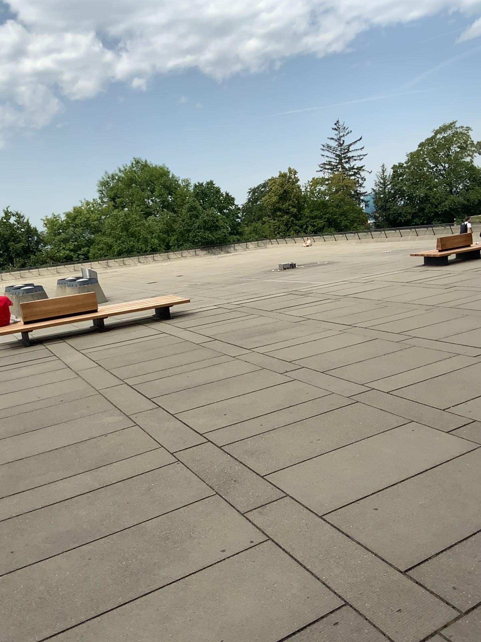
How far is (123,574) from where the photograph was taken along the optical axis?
3230 mm

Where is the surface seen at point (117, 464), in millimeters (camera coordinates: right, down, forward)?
(-1109, 1297, 4785)

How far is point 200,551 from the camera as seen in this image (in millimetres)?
3369

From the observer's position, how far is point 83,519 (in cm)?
390

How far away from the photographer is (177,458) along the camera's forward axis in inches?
189

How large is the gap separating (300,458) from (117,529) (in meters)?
1.62

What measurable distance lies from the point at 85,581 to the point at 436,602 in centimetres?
199

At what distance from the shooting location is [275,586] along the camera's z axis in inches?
117

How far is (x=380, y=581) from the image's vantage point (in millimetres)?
2912

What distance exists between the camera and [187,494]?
4.13 m

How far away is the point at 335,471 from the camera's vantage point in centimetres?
423

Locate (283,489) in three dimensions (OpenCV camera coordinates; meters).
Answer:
(0.32, 1.29, 4.04)

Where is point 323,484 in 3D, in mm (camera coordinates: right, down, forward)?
(619, 1248, 4043)

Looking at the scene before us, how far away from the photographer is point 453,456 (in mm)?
4250
